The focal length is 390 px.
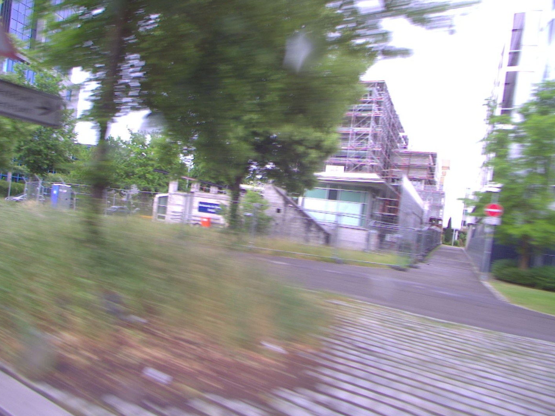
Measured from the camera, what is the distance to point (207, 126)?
21.5ft

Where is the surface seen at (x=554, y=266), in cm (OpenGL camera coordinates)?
(1427, -294, -2053)

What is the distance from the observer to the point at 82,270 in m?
4.48

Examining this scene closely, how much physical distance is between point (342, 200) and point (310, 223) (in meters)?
3.96

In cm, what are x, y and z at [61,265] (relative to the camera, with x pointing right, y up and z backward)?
(-244, -63, -423)

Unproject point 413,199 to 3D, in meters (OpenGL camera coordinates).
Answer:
(12.25, 0.71, -35.70)

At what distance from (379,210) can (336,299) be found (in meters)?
23.2

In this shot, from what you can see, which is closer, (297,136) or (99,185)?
(99,185)

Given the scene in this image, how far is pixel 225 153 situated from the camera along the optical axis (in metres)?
6.73

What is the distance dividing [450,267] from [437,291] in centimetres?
1681

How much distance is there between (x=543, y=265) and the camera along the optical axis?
21.1 meters

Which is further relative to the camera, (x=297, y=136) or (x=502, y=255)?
(x=502, y=255)

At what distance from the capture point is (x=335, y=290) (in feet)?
29.2

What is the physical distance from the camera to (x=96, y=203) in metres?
5.06

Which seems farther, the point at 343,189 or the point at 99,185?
the point at 343,189

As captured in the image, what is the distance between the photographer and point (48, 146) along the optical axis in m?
32.0

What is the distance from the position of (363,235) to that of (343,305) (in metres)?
22.3

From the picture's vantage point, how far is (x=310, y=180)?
53.7ft

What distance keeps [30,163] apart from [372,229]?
91.0 ft

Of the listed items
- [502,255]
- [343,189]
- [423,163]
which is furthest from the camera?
[423,163]

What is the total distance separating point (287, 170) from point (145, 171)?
28.4m

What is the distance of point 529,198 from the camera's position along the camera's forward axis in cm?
1955

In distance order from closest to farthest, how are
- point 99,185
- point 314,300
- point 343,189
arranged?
point 99,185 → point 314,300 → point 343,189
